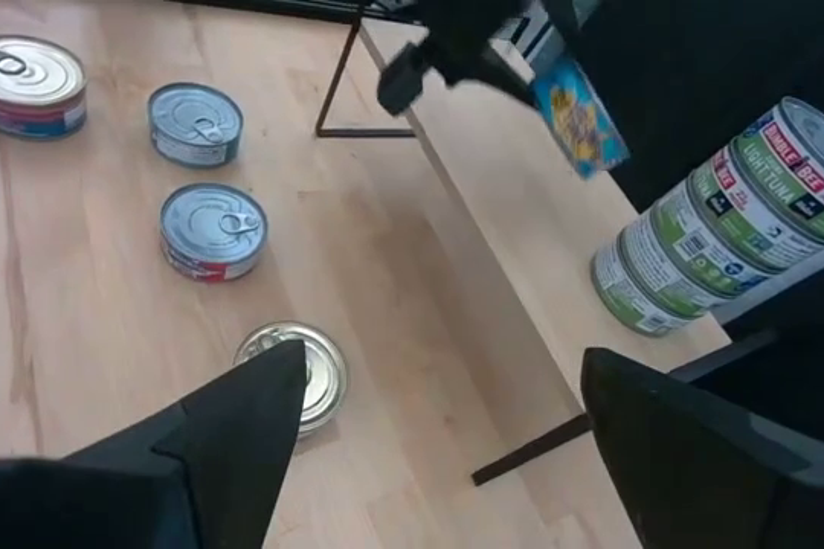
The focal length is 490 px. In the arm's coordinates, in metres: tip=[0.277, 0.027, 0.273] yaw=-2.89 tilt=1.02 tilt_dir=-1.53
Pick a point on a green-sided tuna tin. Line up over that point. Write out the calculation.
Green-sided tuna tin: at (814, 168)
Spot straight below the gripper: (281, 544)
Offset right in the image ≈ 0.214 m
Offset up in the image ≈ 0.144 m
Image right, in the arm's axes = (cos(yaw), sin(yaw)) = (cos(-2.89), sin(-2.89)) = (-0.969, -0.249)
Image up, in the arm's axes = (-sin(yaw), cos(yaw)) = (0.249, -0.969)
Move = offset right × image right + offset up × image up = 0.214 × (-0.969, -0.249) + 0.144 × (0.249, -0.969) = (-0.172, -0.193) m
Target = tip + move = (0.277, 0.027) + (-0.172, -0.193) = (0.105, -0.166) m
Distance to move = √((-0.172)² + (-0.193)²) = 0.259 m
Lined up before moving (within 0.02 m)? 0.259 ≥ 0.02, so no
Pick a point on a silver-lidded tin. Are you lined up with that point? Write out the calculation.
Silver-lidded tin: at (212, 218)
Spot straight below the gripper: (281, 544)
Offset right in the image ≈ -0.096 m
Offset up in the image ≈ 0.238 m
Image right, in the arm's axes = (cos(yaw), sin(yaw)) = (cos(-2.89), sin(-2.89)) = (-0.969, -0.249)
Image up, in the arm's axes = (-sin(yaw), cos(yaw)) = (0.249, -0.969)
Move = offset right × image right + offset up × image up = -0.096 × (-0.969, -0.249) + 0.238 × (0.249, -0.969) = (0.152, -0.207) m
Target = tip + move = (0.277, 0.027) + (0.152, -0.207) = (0.429, -0.180) m
Distance to move = √(0.152² + (-0.207)²) = 0.257 m
Lined up (within 0.02 m)? 0.257 ≥ 0.02, so no
